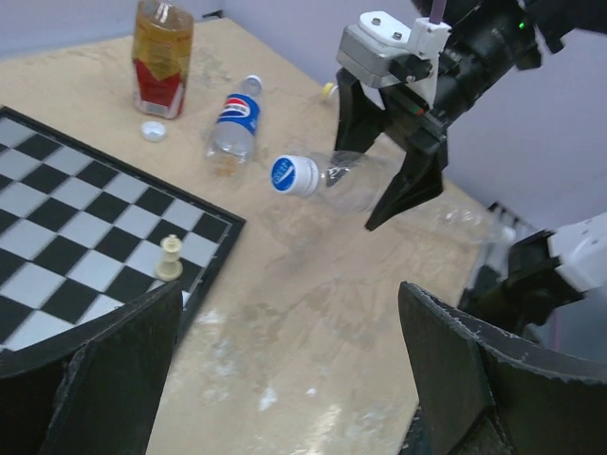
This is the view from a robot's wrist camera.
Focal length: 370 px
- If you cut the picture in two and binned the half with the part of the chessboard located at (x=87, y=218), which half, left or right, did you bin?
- Left.
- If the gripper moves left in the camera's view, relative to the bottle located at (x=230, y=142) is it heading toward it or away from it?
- Toward it.
